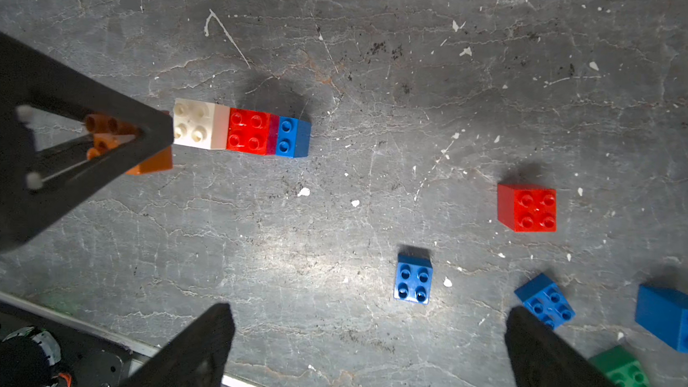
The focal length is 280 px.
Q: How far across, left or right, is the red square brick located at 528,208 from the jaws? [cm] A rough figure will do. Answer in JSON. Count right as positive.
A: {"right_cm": 12}
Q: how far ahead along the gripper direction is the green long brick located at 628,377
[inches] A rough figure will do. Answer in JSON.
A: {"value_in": 3}
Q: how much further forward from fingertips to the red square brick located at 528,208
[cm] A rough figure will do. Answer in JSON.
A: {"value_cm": 12}
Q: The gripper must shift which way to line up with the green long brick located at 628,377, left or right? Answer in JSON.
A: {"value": "right"}
